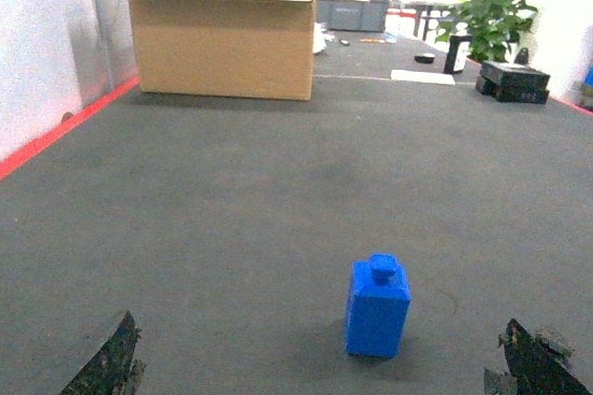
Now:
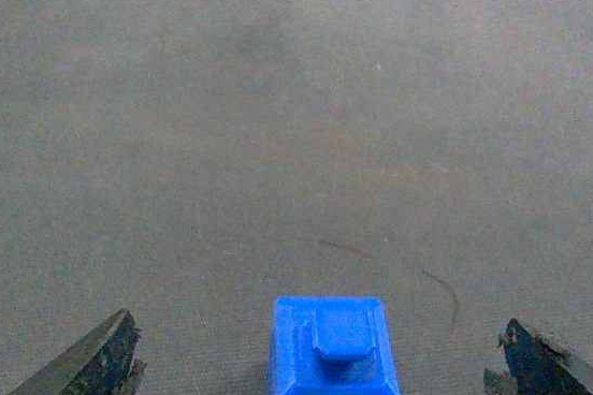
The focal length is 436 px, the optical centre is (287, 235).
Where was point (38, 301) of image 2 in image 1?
[220, 283]
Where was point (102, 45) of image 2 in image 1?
[241, 172]
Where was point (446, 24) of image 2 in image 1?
[464, 166]
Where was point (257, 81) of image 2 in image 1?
[336, 193]
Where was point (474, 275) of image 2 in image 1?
[469, 293]
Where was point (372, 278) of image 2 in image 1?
hidden
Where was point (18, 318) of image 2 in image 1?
[212, 289]
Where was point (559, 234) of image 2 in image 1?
[529, 279]
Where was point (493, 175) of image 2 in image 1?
[488, 247]
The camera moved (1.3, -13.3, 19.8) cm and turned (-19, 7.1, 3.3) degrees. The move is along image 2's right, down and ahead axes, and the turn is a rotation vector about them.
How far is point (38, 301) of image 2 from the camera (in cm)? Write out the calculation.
Same point in image 1: (220, 283)
Lens distortion: small
Corrected for the turn = (220, 283) rotated by (19, -7.1, -3.3) degrees = (160, 141)
Parallax in y = 141 − 301 = -160 px
Pixels from centre = 141 − 235 = -94 px
Depth = (focal length × move down − pixels from centre × move ahead) ÷ parallax = (436 × (-13.3) − (-94) × 19.8) ÷ (-160) = (-5798.8 − (-1861.2)) ÷ (-160) = -3937.6 ÷ (-160) = 24.6 cm
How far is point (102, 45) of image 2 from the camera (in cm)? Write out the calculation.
Same point in image 1: (241, 172)
Lens distortion: small
Corrected for the turn = (241, 172) rotated by (19, -7.1, -3.3) degrees = (168, 12)
Parallax in x = 168 − 102 = 66 px
Pixels from centre = 168 − 287 = -119 px
Depth = (focal length × move right − pixels from centre × move ahead) ÷ parallax = (436 × 1.3 − (-119) × 19.8) ÷ 66 = (566.8 − (-2356.2)) ÷ 66 = 2923 ÷ 66 = 44.3 cm
